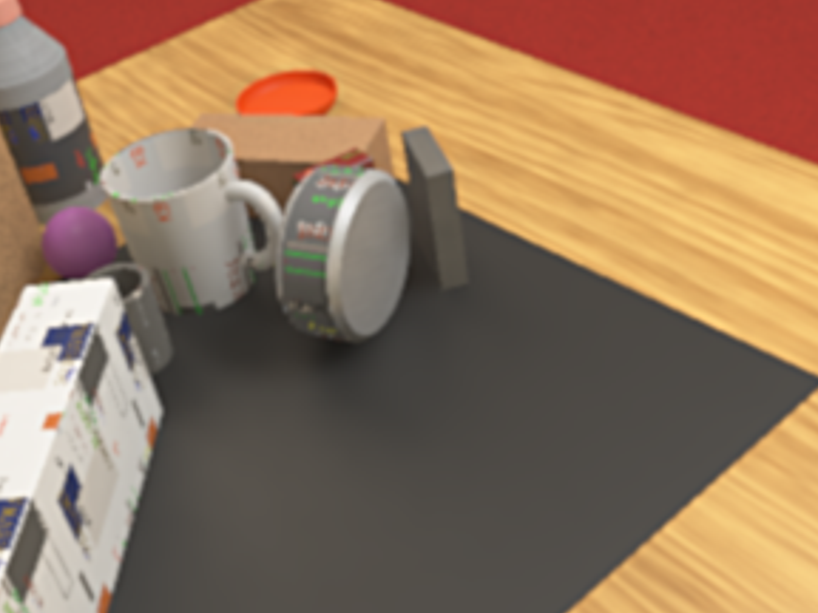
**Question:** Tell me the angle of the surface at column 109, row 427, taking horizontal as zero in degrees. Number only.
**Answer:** 90

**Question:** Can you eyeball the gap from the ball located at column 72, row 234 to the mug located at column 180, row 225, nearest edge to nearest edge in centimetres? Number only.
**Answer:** 1.9

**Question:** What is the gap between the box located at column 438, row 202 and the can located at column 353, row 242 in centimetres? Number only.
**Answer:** 0.9

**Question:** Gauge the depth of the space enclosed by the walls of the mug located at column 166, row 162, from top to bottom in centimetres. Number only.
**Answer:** 7.2

